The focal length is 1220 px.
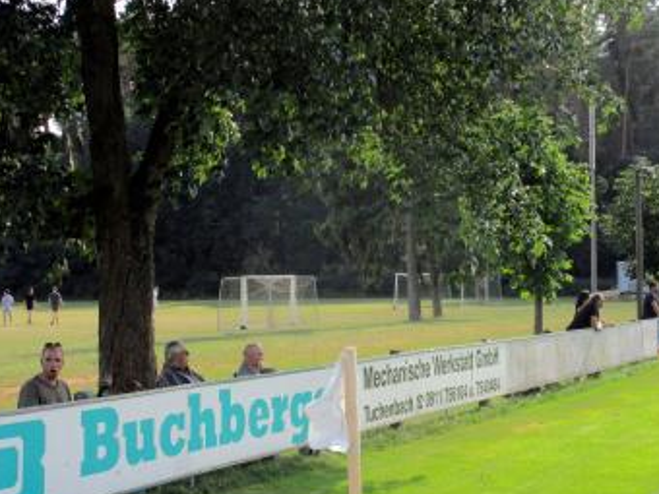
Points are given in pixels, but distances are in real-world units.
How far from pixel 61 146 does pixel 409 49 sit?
4.62 metres

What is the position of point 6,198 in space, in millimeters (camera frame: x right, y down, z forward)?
(-3508, -525, 13542)

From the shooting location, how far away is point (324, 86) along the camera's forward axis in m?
12.6

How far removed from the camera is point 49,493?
9958mm

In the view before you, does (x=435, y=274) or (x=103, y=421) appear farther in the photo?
(x=435, y=274)

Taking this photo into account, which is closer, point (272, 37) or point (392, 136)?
point (272, 37)

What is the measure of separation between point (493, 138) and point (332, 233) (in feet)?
184

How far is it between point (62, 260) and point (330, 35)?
559 cm

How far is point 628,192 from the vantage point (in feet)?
154

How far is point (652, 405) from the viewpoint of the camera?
18866 millimetres

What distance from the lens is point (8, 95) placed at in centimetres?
1375

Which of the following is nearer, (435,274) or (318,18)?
(318,18)

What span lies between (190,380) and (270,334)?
30719 millimetres

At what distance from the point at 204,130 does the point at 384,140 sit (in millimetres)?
2814

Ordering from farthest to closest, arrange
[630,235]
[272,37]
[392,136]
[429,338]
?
[630,235]
[429,338]
[392,136]
[272,37]

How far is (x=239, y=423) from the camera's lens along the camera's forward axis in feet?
41.9

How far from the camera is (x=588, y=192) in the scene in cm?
3206

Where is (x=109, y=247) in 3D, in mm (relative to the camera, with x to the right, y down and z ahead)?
(-2572, 2, 14491)

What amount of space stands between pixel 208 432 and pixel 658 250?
38589 mm

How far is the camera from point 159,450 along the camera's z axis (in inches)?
449

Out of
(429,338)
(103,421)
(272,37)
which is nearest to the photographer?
(103,421)

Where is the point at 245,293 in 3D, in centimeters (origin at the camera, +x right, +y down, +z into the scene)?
(-336, 186, 4910)

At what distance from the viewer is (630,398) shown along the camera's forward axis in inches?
798
